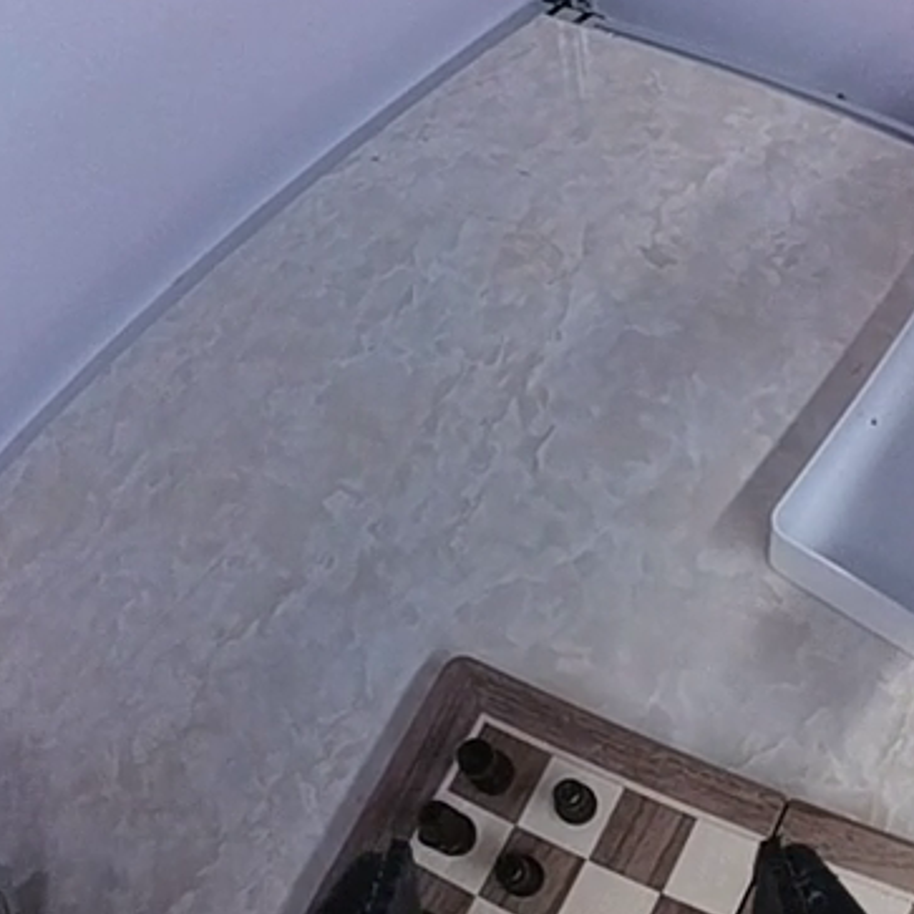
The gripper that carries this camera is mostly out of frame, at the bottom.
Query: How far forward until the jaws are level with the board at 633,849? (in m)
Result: Roughly 0.143 metres
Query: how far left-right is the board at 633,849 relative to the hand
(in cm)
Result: 2.2 centimetres to the right
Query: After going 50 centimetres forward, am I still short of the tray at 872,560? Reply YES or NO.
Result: NO
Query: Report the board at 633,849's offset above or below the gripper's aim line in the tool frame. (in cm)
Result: 17.5 centimetres down
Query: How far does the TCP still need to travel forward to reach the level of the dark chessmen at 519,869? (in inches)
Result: Roughly 5.2 inches
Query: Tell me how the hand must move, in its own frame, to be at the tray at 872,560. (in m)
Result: 0.132 metres to the right, 0.122 metres down, 0.251 metres forward
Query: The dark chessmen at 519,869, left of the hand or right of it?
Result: Left
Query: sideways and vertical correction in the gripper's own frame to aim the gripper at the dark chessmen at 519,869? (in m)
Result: 0.019 metres to the left, 0.174 metres down
